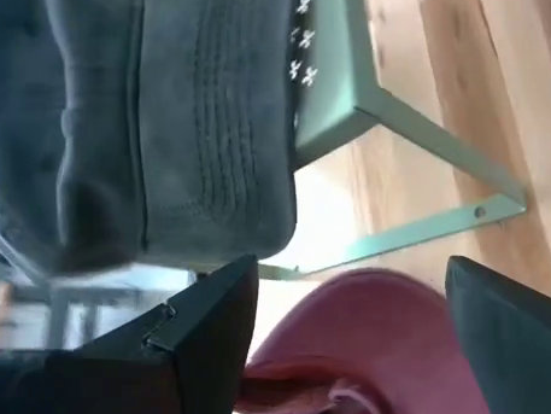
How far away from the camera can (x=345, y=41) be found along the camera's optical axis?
124mm

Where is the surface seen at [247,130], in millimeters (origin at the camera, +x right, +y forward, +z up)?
(-10, 145, 28)

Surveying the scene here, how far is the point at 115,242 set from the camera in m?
0.19

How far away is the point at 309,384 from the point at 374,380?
1.99 inches

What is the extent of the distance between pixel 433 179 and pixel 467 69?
7.8 cm

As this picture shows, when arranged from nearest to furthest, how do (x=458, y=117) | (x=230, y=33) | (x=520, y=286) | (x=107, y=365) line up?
(x=107, y=365), (x=520, y=286), (x=230, y=33), (x=458, y=117)

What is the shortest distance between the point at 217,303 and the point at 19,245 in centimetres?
16.4

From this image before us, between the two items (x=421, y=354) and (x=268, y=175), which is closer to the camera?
(x=268, y=175)

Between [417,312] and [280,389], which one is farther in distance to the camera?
[280,389]

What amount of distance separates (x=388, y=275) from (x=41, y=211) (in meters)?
0.19

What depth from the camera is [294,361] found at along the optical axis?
0.27 metres

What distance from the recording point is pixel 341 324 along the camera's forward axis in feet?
0.82

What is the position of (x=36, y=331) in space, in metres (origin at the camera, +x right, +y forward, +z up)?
(-1.420, 2.472, -0.746)

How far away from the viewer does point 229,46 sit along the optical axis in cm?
14.5

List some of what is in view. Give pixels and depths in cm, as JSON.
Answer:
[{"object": "maroon hat", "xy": [350, 347], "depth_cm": 25.2}]

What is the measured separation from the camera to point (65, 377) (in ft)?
0.13

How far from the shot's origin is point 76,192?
181 mm

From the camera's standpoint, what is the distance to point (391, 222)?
0.917 ft
